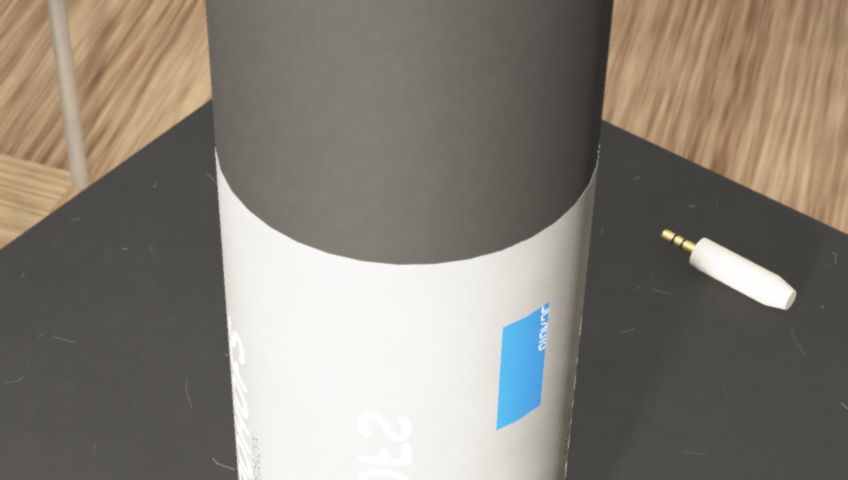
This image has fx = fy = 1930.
[request] Which would the camera see as farther away: pixel (68, 161) or pixel (833, 236)?
(A) pixel (833, 236) (B) pixel (68, 161)
[reply] B
[request] What's the camera depth reading for the plug at (735, 271)?
(A) 24.6 inches (B) 16.2 inches (C) 37.3 inches
[reply] A
[request] Depth of pixel (768, 171) from the viewer?
(A) 70.8 inches (B) 29.7 inches (C) 19.3 inches (D) 45.9 inches
[reply] D
[request] Check which of pixel (8, 177) and pixel (219, 409) is farther from the camera.
(A) pixel (219, 409) (B) pixel (8, 177)
[reply] B
[request] What is the distance between the camera and pixel (55, 278)?
(A) 24.8 inches (B) 50.4 inches
[reply] A
[request] What's the camera depth reading for pixel (624, 215)?
(A) 3.1 inches (B) 12.7 inches (C) 25.9 inches (D) 6.3 inches
[reply] C
[request] need distance pixel (624, 215) to the plug at (735, 271)
(A) 3.5 inches (B) 2.0 inches
[reply] B
